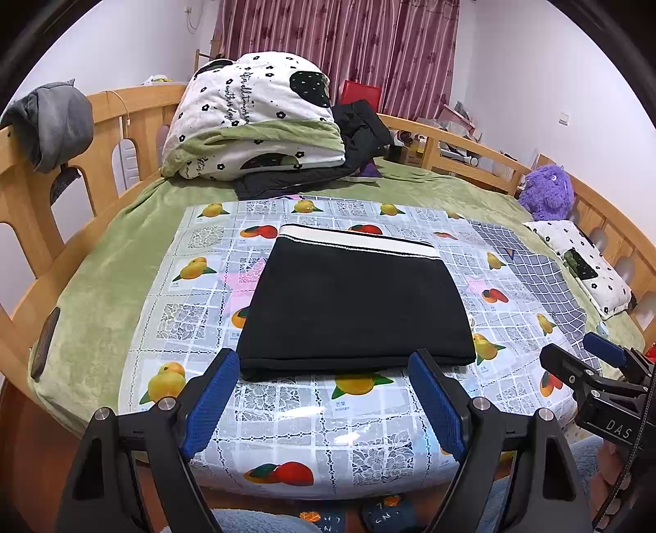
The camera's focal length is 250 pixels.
**Is the spot at (140, 259) less than 30 cm out from the lens? (Y/N)**
N

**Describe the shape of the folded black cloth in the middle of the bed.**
It is roughly rectangular, looking like a trapezoid from this angle.

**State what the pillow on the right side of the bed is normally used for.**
It is normally used for resting the head on while lying down.

**Please report the distance between the lens and the fruit-print plastic cloth @ (369, 422). Answer in cm. Tell me briefly.**
About 26.7 cm from the camera.

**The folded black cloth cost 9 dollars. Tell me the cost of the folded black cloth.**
The folded black cloth cost 9 dollars.

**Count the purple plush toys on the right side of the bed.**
Just one

**Say the depth of the spot at (189, 179). Answer in cm. Answer in a sentence.**
Its depth is about 73.9 cm.

**How far is the spot at (129, 231) from me, looking through this camera (cm)? Tell me briefly.**
About 50.1 cm.

